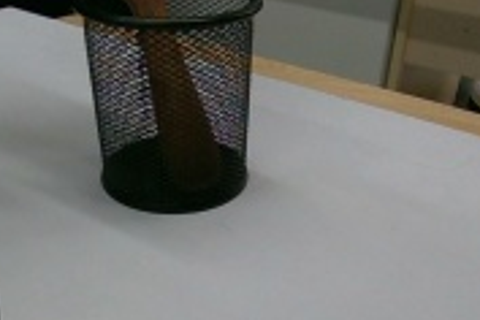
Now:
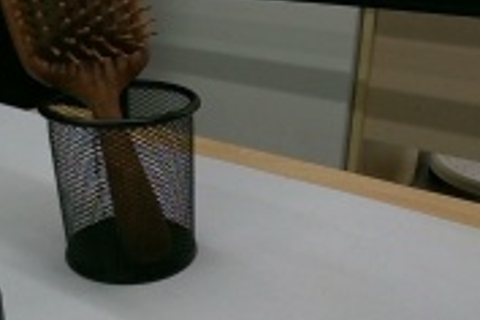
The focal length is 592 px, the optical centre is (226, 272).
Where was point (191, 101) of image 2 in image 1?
[250, 1]
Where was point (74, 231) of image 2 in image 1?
[111, 153]
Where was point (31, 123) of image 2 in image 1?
[59, 32]
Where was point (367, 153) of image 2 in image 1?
[407, 78]
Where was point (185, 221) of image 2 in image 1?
[237, 143]
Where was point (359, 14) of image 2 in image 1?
out of view
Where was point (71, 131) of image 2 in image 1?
[110, 34]
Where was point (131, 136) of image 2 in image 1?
[181, 41]
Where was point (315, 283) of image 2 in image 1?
[382, 218]
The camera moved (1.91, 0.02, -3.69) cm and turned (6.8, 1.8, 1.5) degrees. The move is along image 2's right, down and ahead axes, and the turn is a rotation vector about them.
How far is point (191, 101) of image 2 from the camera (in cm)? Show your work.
In image 1: (250, 1)
Lens distortion: small
Corrected for the turn = (250, 1) rotated by (-6.8, -1.8, -1.5) degrees = (225, 82)
Disparity in x = 225 - 191 = 34 px
Pixels from centre = 225 - 226 = -1 px
Depth = (focal length · move right - pixels from centre · move ahead) / disparity = (592 · 1.91 - (-1) · (-3.69)) / 34 = (1130.72 - 3.69) / 34 = 1127.03 / 34 = 33.1 cm
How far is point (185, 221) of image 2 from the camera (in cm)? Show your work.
In image 1: (237, 143)
Lens distortion: small
Corrected for the turn = (237, 143) rotated by (-6.8, -1.8, -1.5) degrees = (216, 215)
Disparity in x = 216 - 185 = 31 px
Pixels from centre = 216 - 226 = -10 px
Depth = (focal length · move right - pixels from centre · move ahead) / disparity = (592 · 1.91 - (-10) · (-3.69)) / 31 = (1130.72 - 36.9) / 31 = 1093.82 / 31 = 35.3 cm
